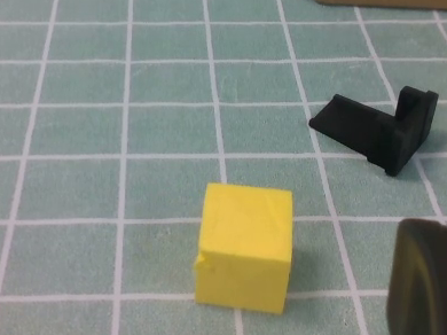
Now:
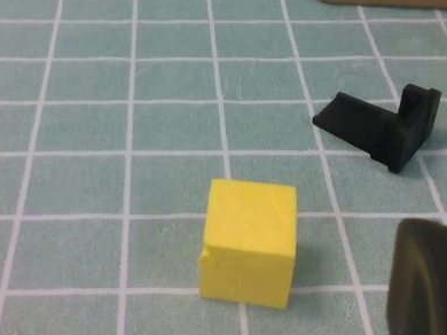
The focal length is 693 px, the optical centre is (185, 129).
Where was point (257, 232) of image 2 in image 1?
[252, 237]
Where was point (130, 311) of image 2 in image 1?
[124, 317]
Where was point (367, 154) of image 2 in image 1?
[364, 157]
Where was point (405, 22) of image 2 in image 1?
[402, 23]
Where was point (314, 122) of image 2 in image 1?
[311, 124]
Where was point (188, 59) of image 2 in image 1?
[184, 60]
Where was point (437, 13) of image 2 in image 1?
[434, 14]
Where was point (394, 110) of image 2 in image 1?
[391, 113]
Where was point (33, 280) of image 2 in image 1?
[27, 286]
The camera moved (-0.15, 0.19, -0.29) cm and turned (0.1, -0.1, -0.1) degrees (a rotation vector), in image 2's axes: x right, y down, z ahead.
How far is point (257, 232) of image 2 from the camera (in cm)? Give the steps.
In image 1: (252, 237)
Lens distortion: small
Corrected for the turn = (252, 237) rotated by (-0.1, 0.1, 0.1) degrees = (253, 238)
Shift in y = 238 - 232 = 6 px, too small to triangulate
Depth by eye ≈ 26.1 cm
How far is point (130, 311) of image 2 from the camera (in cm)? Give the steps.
In image 1: (124, 317)
Lens distortion: small
Corrected for the turn = (124, 317) rotated by (-0.1, 0.1, 0.1) degrees = (125, 318)
Shift in y = 318 - 311 = 7 px, too small to triangulate
Depth by eye ≈ 27.6 cm
